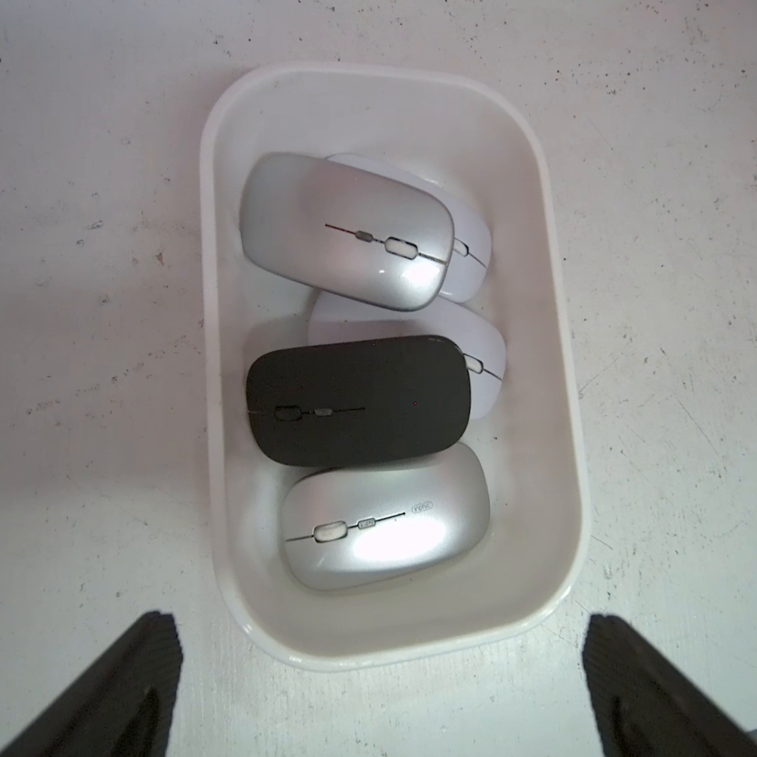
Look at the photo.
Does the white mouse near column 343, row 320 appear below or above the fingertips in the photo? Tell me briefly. The white mouse near column 343, row 320 appears above the fingertips in the photo.
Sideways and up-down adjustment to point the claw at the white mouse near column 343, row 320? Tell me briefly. 2.8cm left and 0.9cm up, then it's aligned.
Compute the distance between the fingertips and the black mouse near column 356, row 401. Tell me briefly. Close to 13.2cm.
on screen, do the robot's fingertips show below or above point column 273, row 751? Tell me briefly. In the image, the robot's fingertips are above point column 273, row 751.
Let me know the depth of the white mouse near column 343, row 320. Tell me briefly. Estimated at 23.9cm.
